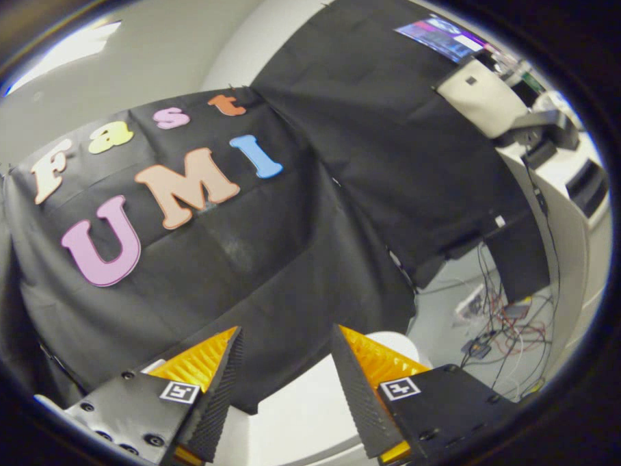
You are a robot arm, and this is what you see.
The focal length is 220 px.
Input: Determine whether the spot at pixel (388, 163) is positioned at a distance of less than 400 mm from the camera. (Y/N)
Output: N
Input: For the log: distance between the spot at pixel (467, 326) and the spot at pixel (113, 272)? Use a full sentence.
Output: The distance of the spot at pixel (467, 326) from the spot at pixel (113, 272) is about 1237 mm.
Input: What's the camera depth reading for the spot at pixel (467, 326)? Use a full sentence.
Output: From the viewpoint of this photo, the spot at pixel (467, 326) is 603 mm away.
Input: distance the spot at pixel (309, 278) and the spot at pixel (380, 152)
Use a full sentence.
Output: Taking depth into account, the spot at pixel (309, 278) and the spot at pixel (380, 152) are 733 mm apart.
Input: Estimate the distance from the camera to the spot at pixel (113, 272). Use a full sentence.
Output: From where the picture was taken, the spot at pixel (113, 272) is about 492 mm away.
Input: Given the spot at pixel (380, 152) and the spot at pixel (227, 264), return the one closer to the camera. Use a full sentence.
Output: Between the spot at pixel (380, 152) and the spot at pixel (227, 264), the one that comes first in depth is the spot at pixel (227, 264).
